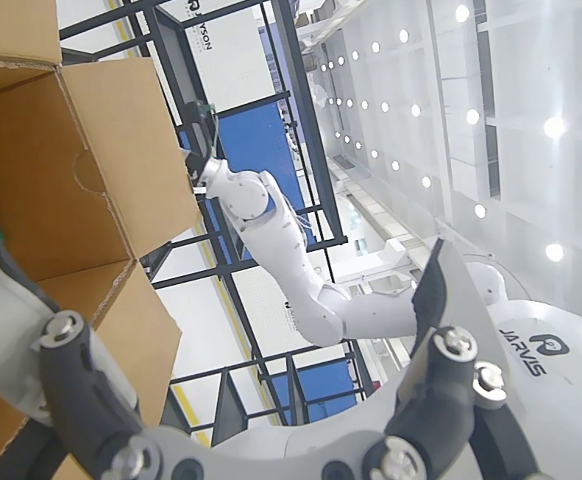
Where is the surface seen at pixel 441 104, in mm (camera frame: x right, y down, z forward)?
(2323, -2100, 5496)

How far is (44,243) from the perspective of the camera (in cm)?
39.6

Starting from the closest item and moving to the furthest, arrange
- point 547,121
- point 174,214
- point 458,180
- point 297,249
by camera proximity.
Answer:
point 174,214 < point 297,249 < point 547,121 < point 458,180

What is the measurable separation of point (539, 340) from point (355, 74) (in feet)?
23.637

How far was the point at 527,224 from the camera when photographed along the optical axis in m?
4.968

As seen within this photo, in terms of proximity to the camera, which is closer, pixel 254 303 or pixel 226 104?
pixel 226 104

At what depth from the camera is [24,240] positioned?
0.393m

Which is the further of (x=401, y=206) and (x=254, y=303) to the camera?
(x=401, y=206)

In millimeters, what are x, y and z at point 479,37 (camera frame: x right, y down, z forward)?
(2504, -2685, 4638)

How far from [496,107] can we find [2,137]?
220.14 inches

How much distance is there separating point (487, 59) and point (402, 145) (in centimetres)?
207.3

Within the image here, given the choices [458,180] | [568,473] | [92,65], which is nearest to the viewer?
[568,473]

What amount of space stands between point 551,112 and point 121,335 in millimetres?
5406

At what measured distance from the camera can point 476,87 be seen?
16.132 feet

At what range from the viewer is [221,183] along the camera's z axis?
2.068 ft

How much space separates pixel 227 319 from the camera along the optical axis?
3.469m

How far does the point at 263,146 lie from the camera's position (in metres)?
3.064

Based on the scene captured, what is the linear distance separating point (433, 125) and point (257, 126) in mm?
3829

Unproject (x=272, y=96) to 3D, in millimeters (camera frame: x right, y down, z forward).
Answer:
(-152, -1198, 2889)

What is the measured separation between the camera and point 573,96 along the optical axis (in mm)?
4008

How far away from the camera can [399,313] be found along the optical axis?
2.305 feet

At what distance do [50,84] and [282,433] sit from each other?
0.534 metres

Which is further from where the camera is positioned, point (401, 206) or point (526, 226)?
point (401, 206)
